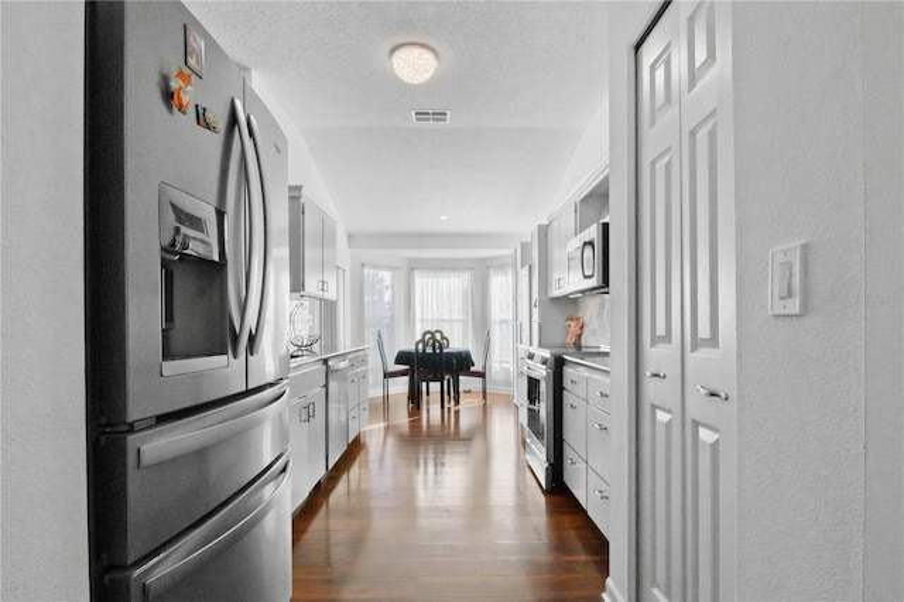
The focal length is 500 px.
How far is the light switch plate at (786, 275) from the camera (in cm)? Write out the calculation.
Endpoints: (786, 245), (785, 316)
True span ≈ 12.6 cm
Apparent span = sqrt((786 - 785)^2 + (316 - 245)^2) = 71 px
Depth = focal length * true span / apparent span = 500 * 12.6 / 71 = 88.7 cm
